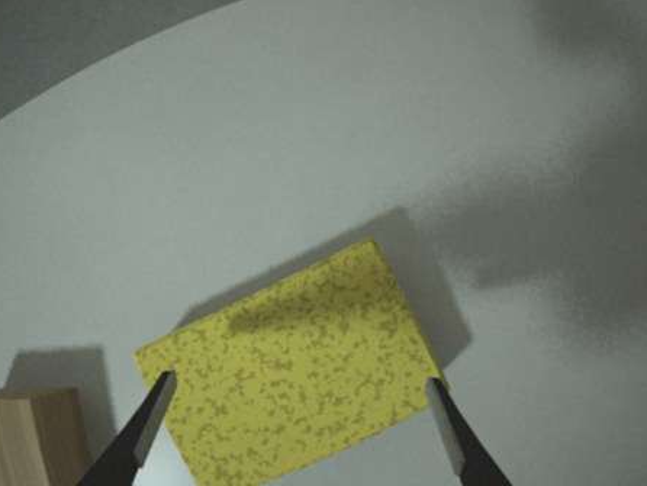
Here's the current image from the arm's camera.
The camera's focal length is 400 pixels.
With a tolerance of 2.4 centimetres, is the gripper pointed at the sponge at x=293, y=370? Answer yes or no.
yes

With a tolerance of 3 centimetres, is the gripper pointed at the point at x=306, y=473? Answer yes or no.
no

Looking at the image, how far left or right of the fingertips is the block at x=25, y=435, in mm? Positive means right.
-111

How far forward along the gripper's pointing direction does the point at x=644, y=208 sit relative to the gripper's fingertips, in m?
0.071

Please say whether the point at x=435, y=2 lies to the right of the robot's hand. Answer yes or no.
yes

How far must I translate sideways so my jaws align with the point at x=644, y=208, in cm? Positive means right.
18.7

